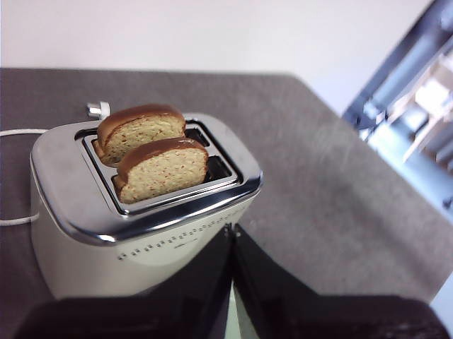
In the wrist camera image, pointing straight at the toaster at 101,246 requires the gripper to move down.
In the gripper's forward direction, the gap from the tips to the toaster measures five inches.
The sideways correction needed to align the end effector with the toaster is five inches to the left.
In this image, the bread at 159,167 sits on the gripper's left.
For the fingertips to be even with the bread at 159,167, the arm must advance eight inches.
